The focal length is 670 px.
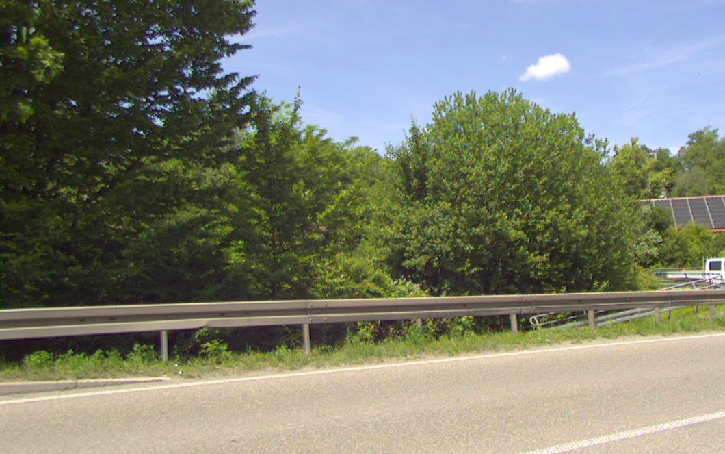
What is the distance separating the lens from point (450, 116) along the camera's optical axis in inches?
918

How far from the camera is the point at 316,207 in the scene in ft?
44.9

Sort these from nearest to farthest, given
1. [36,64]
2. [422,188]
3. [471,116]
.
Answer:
1. [36,64]
2. [471,116]
3. [422,188]

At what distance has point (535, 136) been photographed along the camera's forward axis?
81.7 ft

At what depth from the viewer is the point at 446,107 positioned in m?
24.0

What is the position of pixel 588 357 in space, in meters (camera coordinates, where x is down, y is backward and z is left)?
(1.68, -9.04, -3.04)

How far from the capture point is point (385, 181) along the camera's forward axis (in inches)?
939

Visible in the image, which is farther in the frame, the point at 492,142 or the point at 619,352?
the point at 492,142

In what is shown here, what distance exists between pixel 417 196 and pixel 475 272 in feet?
10.7

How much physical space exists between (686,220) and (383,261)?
48.5 m

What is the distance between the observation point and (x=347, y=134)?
34.6 metres

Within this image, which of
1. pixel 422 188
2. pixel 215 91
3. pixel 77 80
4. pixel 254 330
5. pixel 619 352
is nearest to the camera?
pixel 619 352

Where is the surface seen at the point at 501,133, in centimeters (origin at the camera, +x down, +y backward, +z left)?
(-307, -2326, -476)

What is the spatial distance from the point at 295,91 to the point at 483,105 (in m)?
12.4

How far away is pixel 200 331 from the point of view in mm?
10802

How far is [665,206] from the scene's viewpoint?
60.6m

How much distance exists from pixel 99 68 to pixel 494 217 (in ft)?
43.5

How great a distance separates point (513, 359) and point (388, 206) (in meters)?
14.3

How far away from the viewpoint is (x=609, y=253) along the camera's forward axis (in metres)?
22.6

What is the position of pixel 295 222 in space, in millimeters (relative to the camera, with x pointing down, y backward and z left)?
(-74, -13030, 1289)

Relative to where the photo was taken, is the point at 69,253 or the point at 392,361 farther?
the point at 69,253

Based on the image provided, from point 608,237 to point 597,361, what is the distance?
586 inches
